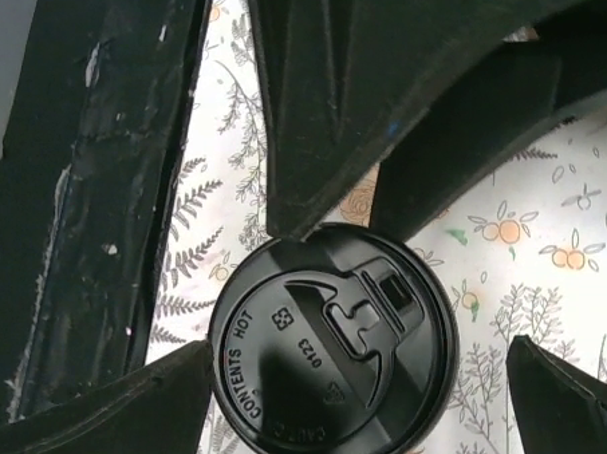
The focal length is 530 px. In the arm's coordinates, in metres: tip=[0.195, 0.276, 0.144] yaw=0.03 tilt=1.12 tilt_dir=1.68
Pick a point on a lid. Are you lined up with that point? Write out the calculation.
Lid: pixel (332, 327)
Going straight down, the gripper lands at: (371, 361)
Offset right in the image ≈ -0.013 m
Offset up in the image ≈ 0.011 m
Image right, in the arm's axes = (cos(yaw), sin(yaw)) = (cos(0.03), sin(0.03)) = (1.000, 0.030)
Image up, in the arm's axes = (-sin(yaw), cos(yaw)) = (-0.030, 1.000)
Move = offset right × image right + offset up × image up = -0.013 × (1.000, 0.030) + 0.011 × (-0.030, 1.000) = (-0.013, 0.011) m
New position = tip + move = (0.195, 0.276) + (-0.013, 0.011) = (0.182, 0.287) m
Distance to move = √((-0.013)² + 0.011²) = 0.017 m
Lined up (within 0.02 m)? 0.017 < 0.02, so yes
